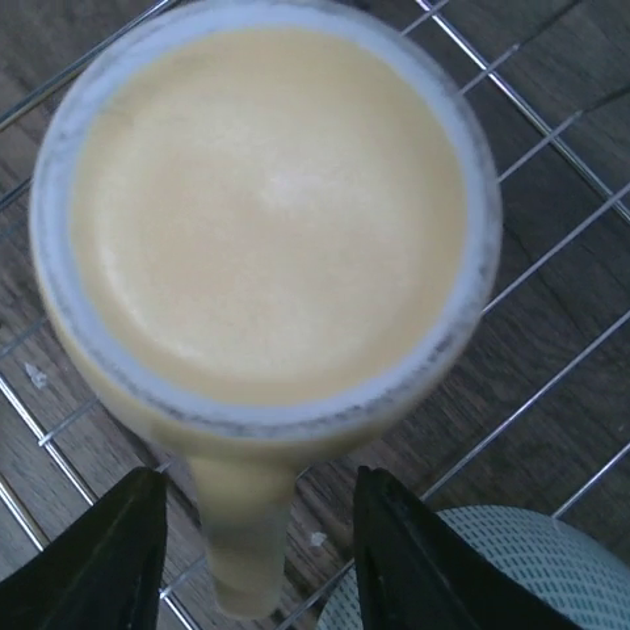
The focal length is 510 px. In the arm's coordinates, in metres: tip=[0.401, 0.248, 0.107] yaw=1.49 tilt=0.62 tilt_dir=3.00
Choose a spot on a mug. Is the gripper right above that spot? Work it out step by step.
Mug: at (259, 117)
Going straight down, the gripper lands at: (260, 499)
Offset right in the image: about -0.002 m
Offset up in the image: about 0.050 m
Image right, in the arm's axes = (cos(yaw), sin(yaw)) = (cos(1.49), sin(1.49)) = (0.081, 0.997)
Image up, in the arm's axes = (-sin(yaw), cos(yaw)) = (-0.997, 0.081)
Move = offset right * image right + offset up * image up = -0.002 * (0.081, 0.997) + 0.050 * (-0.997, 0.081) = (-0.050, 0.002) m
New position = tip + move = (0.401, 0.248) + (-0.050, 0.002) = (0.351, 0.250) m
Length of the move = sqrt((-0.050)^2 + 0.002^2) = 0.050 m
Lined up (within 0.02 m)? 0.050 >= 0.02, so no
